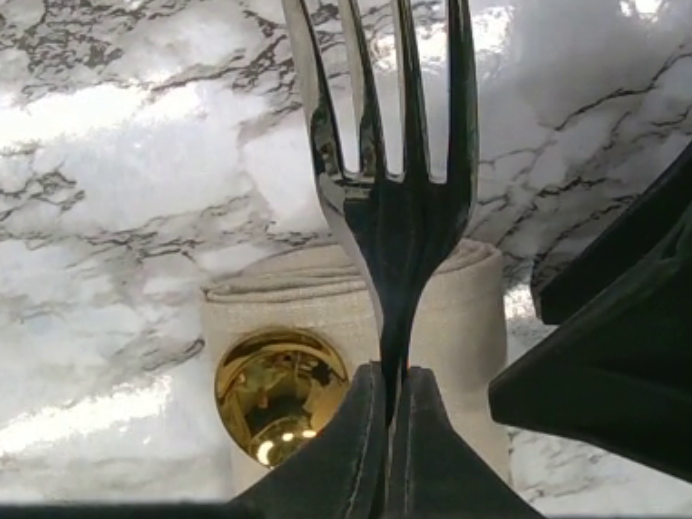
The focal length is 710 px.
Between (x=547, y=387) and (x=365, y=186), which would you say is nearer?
(x=365, y=186)

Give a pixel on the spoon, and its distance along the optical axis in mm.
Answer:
[276, 394], 206 mm

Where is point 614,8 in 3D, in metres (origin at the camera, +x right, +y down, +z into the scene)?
(0.086, -0.081, 0.223)

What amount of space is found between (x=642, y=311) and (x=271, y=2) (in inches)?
5.36

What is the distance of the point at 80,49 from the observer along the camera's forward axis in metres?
0.21

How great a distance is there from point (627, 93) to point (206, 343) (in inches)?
6.30

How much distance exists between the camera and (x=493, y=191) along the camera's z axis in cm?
23.2

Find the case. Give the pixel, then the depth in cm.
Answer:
[471,316], 20.7 cm

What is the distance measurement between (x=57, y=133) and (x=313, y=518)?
0.17 meters

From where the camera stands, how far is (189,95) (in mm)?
216

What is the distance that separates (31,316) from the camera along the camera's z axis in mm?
224

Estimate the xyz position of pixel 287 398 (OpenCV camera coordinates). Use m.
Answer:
(-0.016, 0.040, 0.206)

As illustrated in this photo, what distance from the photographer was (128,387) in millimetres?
232

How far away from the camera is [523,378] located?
7.18 inches

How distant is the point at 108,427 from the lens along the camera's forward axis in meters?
0.23

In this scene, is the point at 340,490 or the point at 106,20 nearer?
the point at 340,490

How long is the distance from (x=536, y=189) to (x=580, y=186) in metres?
0.02

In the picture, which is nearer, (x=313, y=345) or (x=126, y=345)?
(x=313, y=345)

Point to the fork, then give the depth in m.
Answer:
(389,189), 0.125 m

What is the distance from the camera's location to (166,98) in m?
0.21
